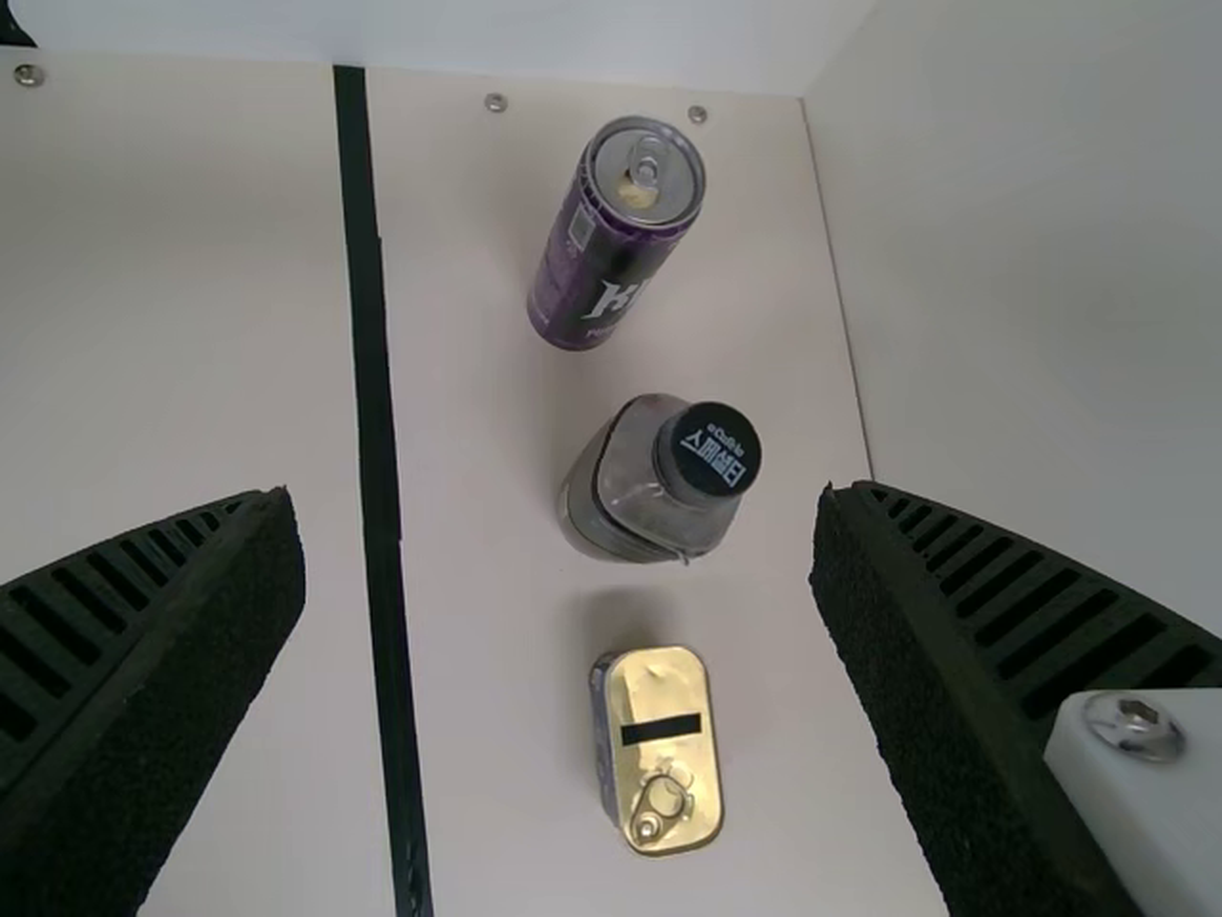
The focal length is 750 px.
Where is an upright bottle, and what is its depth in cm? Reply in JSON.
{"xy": [659, 480], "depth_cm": 29.8}
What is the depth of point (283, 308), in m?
0.418
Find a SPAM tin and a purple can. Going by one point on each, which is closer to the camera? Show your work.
SPAM tin: at (659, 747), depth ≈ 37.9 cm
Purple can: at (608, 237), depth ≈ 32.8 cm
Depths: 32.8 < 37.9
Closer to the camera: purple can
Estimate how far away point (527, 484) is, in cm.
43.5
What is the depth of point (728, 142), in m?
0.521
